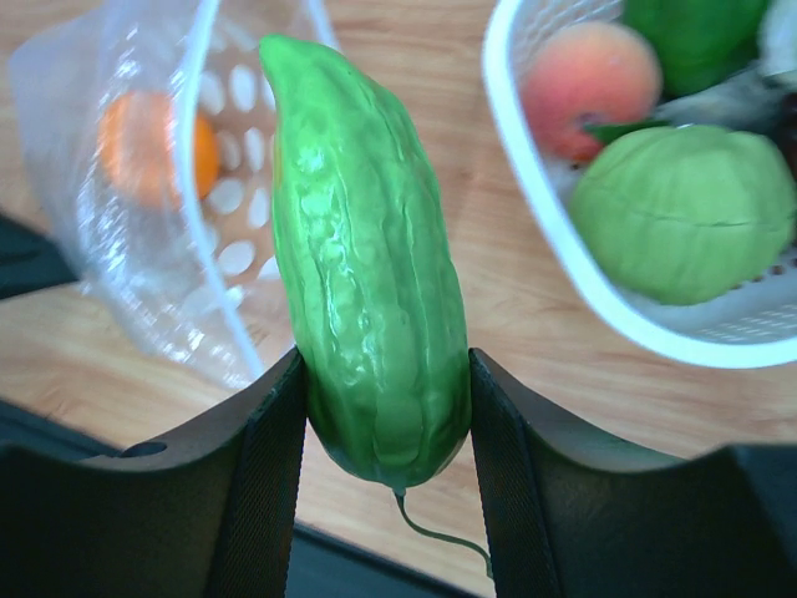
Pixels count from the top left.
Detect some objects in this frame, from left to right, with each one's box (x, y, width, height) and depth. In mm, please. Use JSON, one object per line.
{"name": "white plastic basket", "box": [482, 0, 315, 369], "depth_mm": 238}
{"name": "pink peach", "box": [522, 21, 141, 141], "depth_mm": 253}
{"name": "green cabbage", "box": [568, 126, 229, 179], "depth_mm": 208}
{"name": "green bell pepper", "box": [621, 0, 150, 97], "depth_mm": 251}

